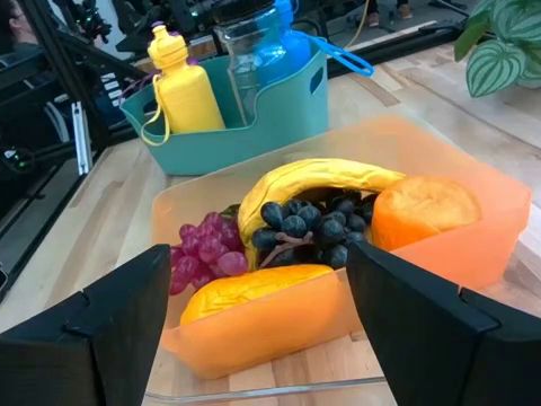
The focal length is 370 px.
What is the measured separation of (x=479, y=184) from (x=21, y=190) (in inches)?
143.34

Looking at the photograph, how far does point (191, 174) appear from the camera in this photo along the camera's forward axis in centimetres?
51.8

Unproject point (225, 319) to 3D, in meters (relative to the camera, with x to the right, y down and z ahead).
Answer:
(-0.027, 0.069, 0.214)

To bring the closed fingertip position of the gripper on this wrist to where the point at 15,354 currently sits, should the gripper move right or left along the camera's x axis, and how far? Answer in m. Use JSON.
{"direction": "left", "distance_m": 0.028}

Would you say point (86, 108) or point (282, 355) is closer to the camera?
point (282, 355)

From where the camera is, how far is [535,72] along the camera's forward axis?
0.437 metres

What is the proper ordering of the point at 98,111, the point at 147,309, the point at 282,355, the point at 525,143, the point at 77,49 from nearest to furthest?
the point at 147,309 < the point at 282,355 < the point at 525,143 < the point at 77,49 < the point at 98,111

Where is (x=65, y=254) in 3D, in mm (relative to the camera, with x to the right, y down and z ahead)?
(-259, 65, 439)

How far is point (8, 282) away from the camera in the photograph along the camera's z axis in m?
0.406

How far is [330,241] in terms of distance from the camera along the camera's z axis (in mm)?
263

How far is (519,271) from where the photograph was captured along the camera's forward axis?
27.5 centimetres

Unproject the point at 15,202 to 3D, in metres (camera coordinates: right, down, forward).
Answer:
(-2.210, -0.005, 2.947)

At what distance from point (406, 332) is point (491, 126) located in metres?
0.436

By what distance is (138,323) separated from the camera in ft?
0.245

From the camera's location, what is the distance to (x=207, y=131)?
0.444 m

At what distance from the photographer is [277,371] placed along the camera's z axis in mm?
250

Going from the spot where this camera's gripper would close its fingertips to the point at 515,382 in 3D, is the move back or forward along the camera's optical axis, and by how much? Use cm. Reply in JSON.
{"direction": "back", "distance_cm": 5.4}

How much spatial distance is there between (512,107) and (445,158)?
226mm

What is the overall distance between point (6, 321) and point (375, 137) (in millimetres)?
432

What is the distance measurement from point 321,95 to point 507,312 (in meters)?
0.440

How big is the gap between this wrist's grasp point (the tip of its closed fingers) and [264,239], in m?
0.160

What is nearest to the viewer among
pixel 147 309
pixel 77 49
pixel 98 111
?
pixel 147 309

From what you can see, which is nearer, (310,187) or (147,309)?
(147,309)

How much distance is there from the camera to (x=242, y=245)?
0.306 meters

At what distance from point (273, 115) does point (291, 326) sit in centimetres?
24.8

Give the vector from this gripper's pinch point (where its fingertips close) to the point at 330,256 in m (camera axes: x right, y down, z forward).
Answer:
(0.042, 0.019, 0.153)

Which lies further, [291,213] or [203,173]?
[203,173]
